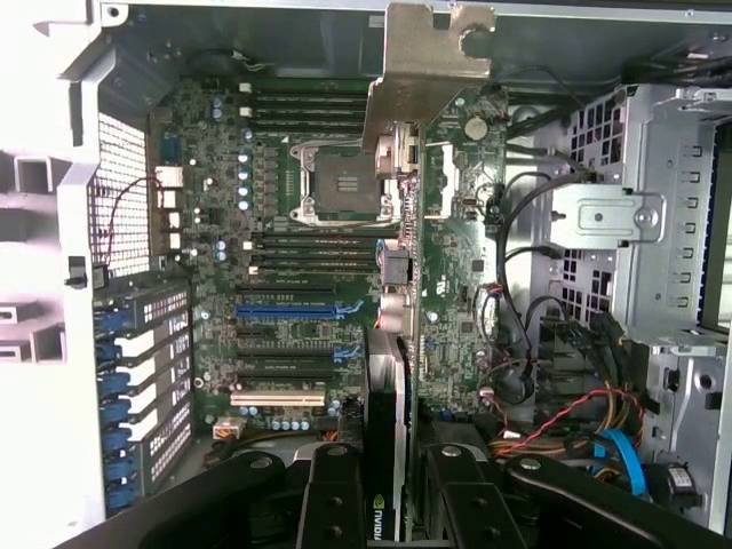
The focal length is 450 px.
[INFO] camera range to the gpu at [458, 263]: 41.7 cm
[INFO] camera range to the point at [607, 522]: 8.1 cm
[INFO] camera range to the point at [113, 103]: 29.6 cm
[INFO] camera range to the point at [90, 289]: 26.1 cm
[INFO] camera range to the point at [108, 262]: 28.9 cm
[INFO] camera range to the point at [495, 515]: 7.8 cm
